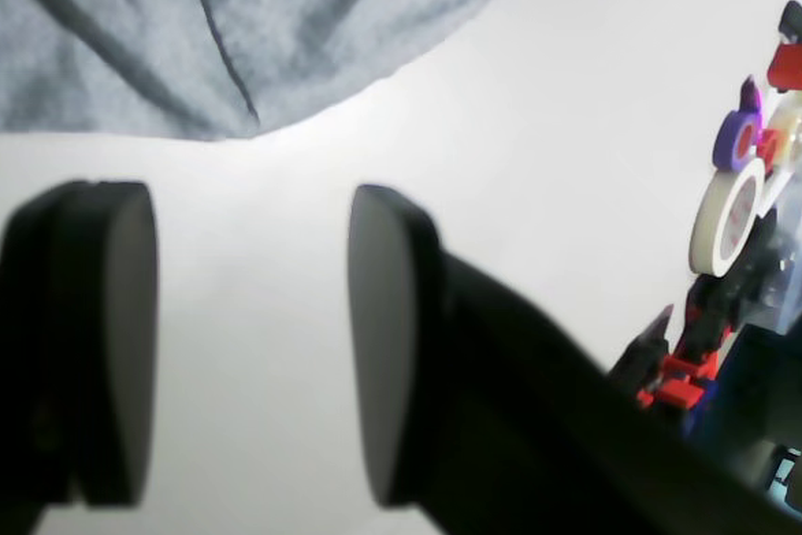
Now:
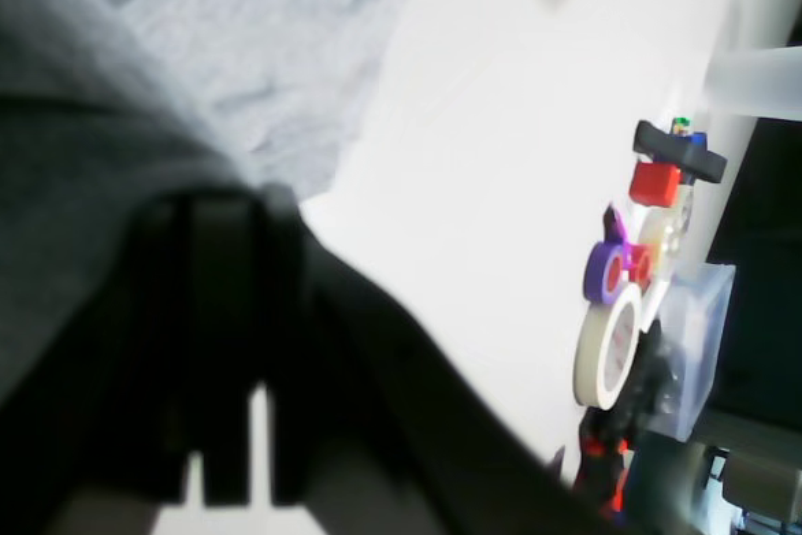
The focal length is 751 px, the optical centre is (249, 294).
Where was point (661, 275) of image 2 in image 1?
[785, 165]
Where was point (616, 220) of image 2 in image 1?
[754, 92]
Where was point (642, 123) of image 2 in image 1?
[791, 4]
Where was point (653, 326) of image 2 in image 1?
[769, 215]
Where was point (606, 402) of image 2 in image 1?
[719, 270]
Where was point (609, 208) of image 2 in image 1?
[748, 80]
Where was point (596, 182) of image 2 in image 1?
[741, 47]
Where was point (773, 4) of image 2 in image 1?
out of view
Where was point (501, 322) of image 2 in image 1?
[647, 144]
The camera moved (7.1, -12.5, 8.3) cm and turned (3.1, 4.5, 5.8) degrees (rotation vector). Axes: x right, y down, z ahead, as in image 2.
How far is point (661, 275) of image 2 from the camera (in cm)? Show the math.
In image 1: (785, 165)
Lens distortion: small
Without the rotation = (785, 165) rotated by (-3.1, -4.5, -5.8) degrees = (684, 164)
Shift in y = 164 - 275 = -111 px
Pixels from centre = 164 - 294 = -130 px
Depth = (focal length · move down - pixels from centre · move ahead) / shift = (751 · (-12.5) - (-130) · 8.3) / (-111) = (-9387.5 - (-1079)) / (-111) = -8308.5 / (-111) = 74.9 cm
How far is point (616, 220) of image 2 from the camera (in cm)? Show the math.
In image 1: (754, 92)
Lens distortion: small
Without the rotation = (754, 92) rotated by (-3.1, -4.5, -5.8) degrees = (647, 99)
Shift in y = 99 - 220 = -121 px
Pixels from centre = 99 - 294 = -195 px
Depth = (focal length · move down - pixels from centre · move ahead) / shift = (751 · (-12.5) - (-195) · 8.3) / (-121) = (-9387.5 - (-1618.5)) / (-121) = -7769 / (-121) = 64.2 cm
